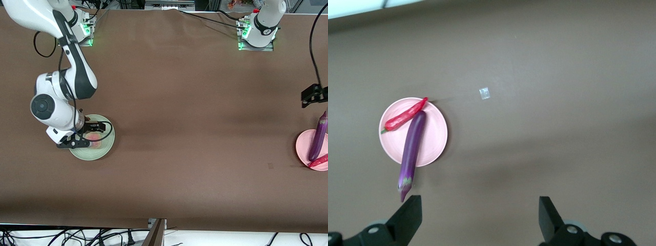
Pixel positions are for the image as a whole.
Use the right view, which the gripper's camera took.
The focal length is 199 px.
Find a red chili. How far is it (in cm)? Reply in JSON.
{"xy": [405, 117], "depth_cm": 55.7}
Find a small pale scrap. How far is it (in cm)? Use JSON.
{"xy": [485, 93], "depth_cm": 56.2}
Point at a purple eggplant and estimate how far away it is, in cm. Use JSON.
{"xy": [411, 148], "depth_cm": 53.4}
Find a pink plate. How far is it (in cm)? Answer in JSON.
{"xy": [435, 136], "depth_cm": 57.4}
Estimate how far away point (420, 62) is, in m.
0.57
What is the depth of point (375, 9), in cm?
55.5
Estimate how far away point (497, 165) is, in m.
0.58
